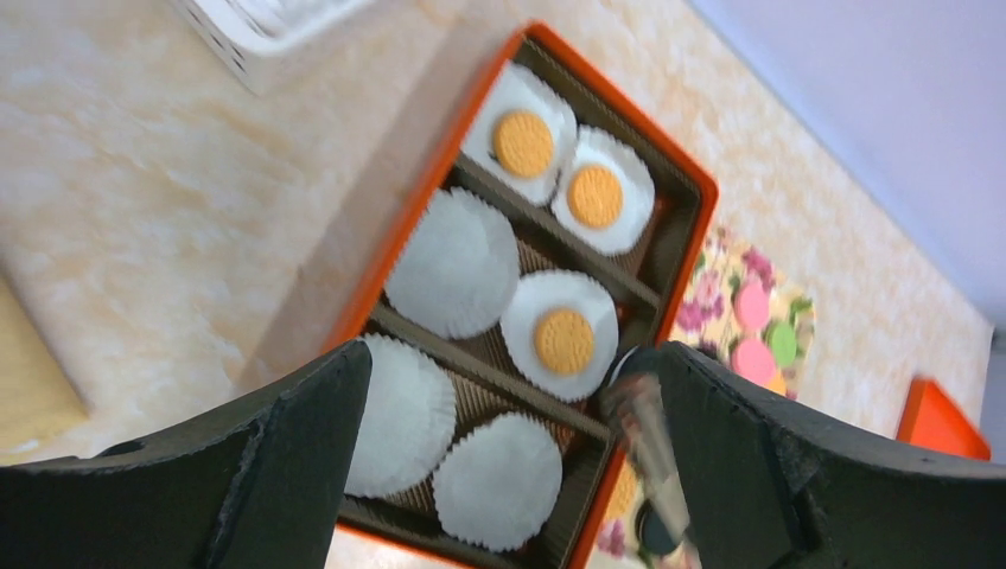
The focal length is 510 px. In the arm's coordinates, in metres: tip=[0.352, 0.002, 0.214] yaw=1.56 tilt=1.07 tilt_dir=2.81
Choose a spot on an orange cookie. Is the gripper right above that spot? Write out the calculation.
Orange cookie: at (523, 142)
Going straight down, the gripper lands at: (355, 346)
Error right in the picture: about 0.107 m
Error up in the picture: about 0.145 m
Picture right, in the arm's axes = (cos(yaw), sin(yaw)) = (cos(1.56), sin(1.56)) = (0.011, 1.000)
Picture up, in the arm's axes = (-sin(yaw), cos(yaw)) = (-1.000, 0.011)
Move = error right * picture right + error up * picture up = 0.107 * (0.011, 1.000) + 0.145 * (-1.000, 0.011) = (-0.144, 0.109) m
Goal = tip + move = (0.352, 0.002) + (-0.144, 0.109) = (0.208, 0.111) m
Distance to move = sqrt((-0.144)^2 + 0.109^2) = 0.181 m
Lined up (within 0.02 m)? 0.181 >= 0.02, so no
